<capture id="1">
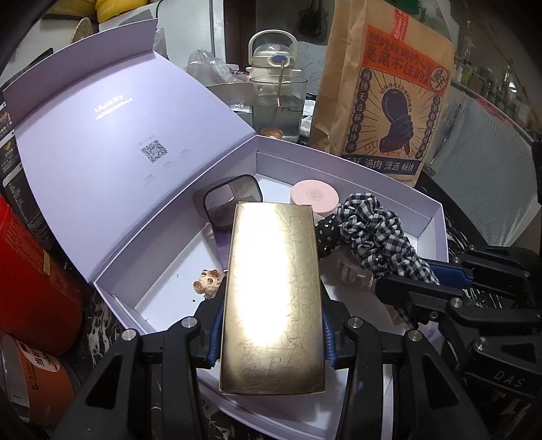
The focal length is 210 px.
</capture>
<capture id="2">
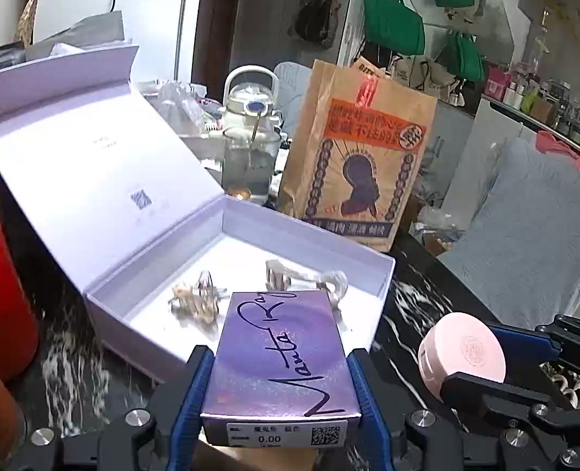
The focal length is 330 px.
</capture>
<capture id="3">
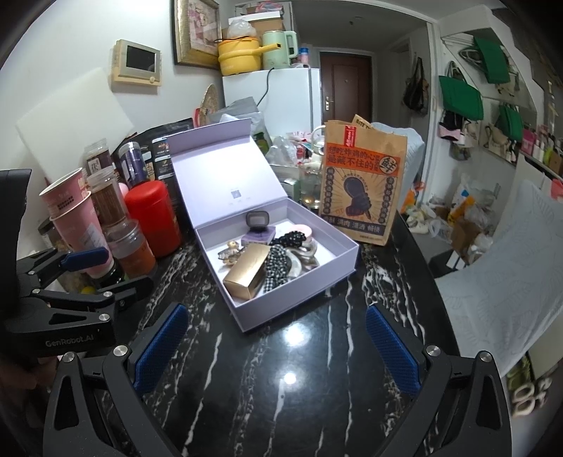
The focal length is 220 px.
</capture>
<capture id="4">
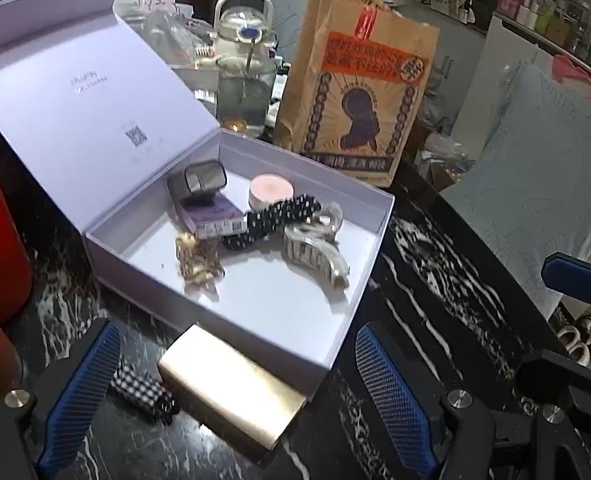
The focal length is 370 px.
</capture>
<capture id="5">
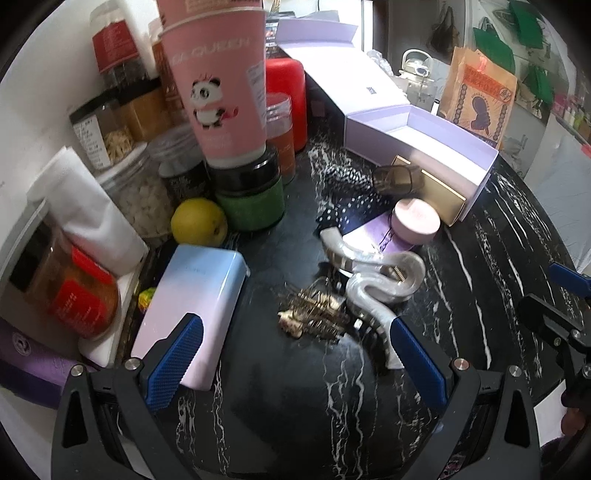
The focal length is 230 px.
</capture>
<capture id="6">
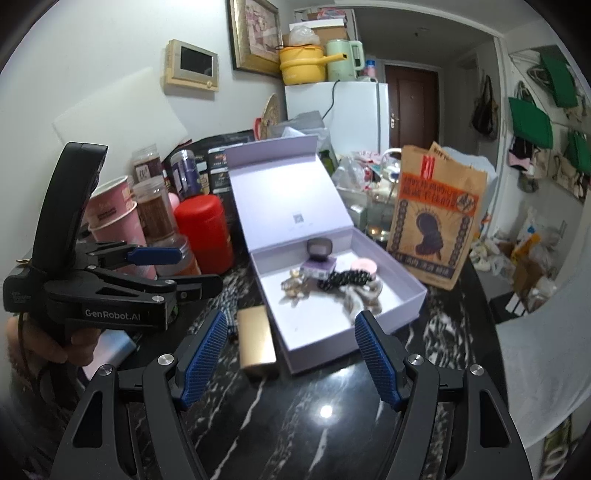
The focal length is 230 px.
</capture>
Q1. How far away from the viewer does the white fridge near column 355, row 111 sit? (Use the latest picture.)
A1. 90 centimetres.

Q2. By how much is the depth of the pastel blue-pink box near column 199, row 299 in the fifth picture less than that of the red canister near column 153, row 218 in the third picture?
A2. 22 centimetres.

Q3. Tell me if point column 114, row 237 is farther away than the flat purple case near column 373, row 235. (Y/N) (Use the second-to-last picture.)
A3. N.

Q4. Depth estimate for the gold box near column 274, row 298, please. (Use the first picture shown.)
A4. 9 centimetres.

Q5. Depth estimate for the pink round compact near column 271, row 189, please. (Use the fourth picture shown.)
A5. 41 centimetres.

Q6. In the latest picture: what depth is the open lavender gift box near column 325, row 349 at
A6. 27 centimetres.

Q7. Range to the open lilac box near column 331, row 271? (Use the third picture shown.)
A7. 33 centimetres.

